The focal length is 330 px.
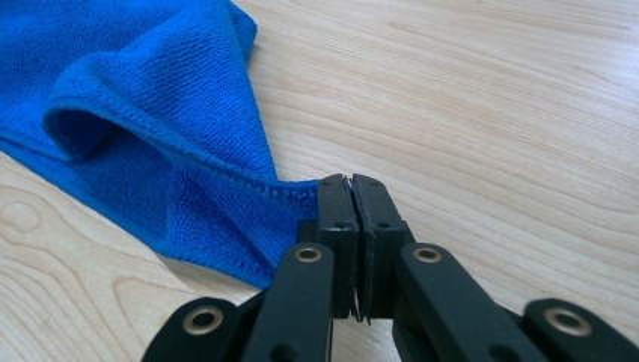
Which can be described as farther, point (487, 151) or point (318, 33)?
point (318, 33)

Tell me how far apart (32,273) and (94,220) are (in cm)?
2.9

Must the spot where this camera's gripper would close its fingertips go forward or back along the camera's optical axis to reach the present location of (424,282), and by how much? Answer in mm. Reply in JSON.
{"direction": "back", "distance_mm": 51}

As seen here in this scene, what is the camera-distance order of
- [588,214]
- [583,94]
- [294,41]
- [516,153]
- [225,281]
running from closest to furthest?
[225,281]
[588,214]
[516,153]
[583,94]
[294,41]

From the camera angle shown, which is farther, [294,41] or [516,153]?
[294,41]

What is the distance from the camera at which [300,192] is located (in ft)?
0.389

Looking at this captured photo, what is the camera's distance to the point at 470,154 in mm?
157

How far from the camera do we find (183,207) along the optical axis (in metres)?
0.132

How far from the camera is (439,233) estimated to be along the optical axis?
134 mm

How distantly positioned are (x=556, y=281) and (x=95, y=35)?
268mm

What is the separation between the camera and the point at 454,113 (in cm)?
17.4

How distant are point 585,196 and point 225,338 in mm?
157

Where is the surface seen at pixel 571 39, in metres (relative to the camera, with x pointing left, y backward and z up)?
(-0.161, -0.206, 0.089)

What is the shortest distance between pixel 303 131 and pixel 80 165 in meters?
0.113

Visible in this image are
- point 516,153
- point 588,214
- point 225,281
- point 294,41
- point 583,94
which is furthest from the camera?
point 294,41

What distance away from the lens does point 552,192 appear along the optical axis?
0.466 ft

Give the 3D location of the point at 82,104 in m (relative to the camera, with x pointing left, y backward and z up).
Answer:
(0.087, -0.119, 0.028)

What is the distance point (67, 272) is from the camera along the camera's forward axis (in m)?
0.133

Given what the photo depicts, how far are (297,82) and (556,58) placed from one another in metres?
0.157

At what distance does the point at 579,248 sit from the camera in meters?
0.127

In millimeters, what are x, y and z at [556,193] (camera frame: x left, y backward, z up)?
(-104, -142, -6)

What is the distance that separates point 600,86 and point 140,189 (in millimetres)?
245

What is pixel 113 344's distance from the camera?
0.116 m

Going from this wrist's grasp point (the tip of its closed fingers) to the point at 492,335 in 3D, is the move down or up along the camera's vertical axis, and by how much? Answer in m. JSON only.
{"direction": "down", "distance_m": 0.017}

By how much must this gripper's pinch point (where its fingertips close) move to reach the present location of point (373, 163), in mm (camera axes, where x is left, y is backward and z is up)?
(-17, -45, 15)

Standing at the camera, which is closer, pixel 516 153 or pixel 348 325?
pixel 348 325

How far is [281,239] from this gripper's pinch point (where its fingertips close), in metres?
0.028
